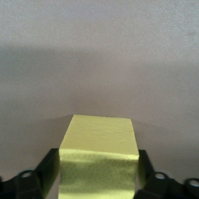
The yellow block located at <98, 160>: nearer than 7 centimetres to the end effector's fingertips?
Yes.
